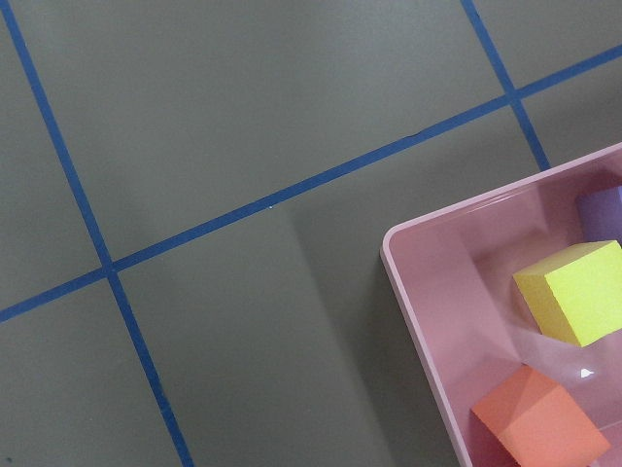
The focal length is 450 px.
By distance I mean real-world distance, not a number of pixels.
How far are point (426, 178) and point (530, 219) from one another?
10.0cm

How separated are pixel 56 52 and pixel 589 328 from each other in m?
0.519

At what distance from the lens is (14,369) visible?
1.365 feet

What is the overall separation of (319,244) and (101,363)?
0.228 m

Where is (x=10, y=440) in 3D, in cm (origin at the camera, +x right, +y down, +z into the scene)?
(-27.8, 18.9, 41.4)

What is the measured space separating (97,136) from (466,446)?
0.439m

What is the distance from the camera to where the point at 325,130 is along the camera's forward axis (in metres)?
0.417

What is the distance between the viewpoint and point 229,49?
0.421 metres

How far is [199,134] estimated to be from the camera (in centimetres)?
41.9

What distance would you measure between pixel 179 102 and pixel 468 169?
0.275 m

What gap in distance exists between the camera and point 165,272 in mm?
416

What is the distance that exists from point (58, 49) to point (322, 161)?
0.272 meters

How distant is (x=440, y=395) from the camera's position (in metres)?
0.322

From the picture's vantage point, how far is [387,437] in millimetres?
406

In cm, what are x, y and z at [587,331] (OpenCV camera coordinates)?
(20.8, 7.2, 33.9)

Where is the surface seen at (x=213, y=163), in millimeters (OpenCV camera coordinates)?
(-90, -66, 418)

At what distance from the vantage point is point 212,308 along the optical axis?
0.413 m

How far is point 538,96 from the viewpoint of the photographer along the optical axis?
41.3 cm
